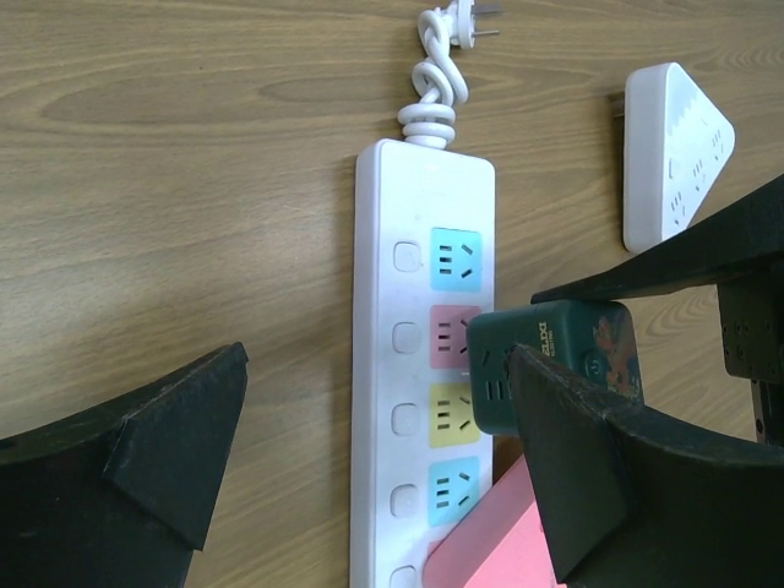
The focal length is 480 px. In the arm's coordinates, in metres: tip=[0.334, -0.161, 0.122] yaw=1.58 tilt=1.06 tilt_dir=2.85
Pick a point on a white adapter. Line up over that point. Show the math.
White adapter: at (679, 143)
Going straight down, the gripper lands at: (284, 349)
Gap right in the image: about 0.278 m
Gap up in the image: about 0.148 m
Image right, in the arm's axes = (cos(yaw), sin(yaw)) = (cos(1.58), sin(1.58)) = (-0.009, 1.000)
Image up, in the arm's axes = (-sin(yaw), cos(yaw)) = (-1.000, -0.009)
Move = gap right * image right + gap up * image up = 0.278 * (-0.009, 1.000) + 0.148 * (-1.000, -0.009) = (-0.151, 0.277) m
Target = tip + move = (0.334, -0.161) + (-0.151, 0.277) = (0.183, 0.116) m
Length of the move = sqrt((-0.151)^2 + 0.277^2) = 0.315 m
Lined up before moving (within 0.02 m)? 0.315 >= 0.02, so no
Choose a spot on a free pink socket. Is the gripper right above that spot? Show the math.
Free pink socket: at (447, 319)
Going straight down, the gripper lands at: (284, 349)
Gap right in the image: about 0.081 m
Gap up in the image: about 0.016 m
Image right, in the arm's axes = (cos(yaw), sin(yaw)) = (cos(1.58), sin(1.58)) = (-0.009, 1.000)
Image up, in the arm's axes = (-sin(yaw), cos(yaw)) = (-1.000, -0.009)
Move = gap right * image right + gap up * image up = 0.081 * (-0.009, 1.000) + 0.016 * (-1.000, -0.009) = (-0.017, 0.081) m
Target = tip + move = (0.334, -0.161) + (-0.017, 0.081) = (0.317, -0.080) m
Length of the move = sqrt((-0.017)^2 + 0.081^2) = 0.083 m
Lined up (within 0.02 m)? 0.083 >= 0.02, so no
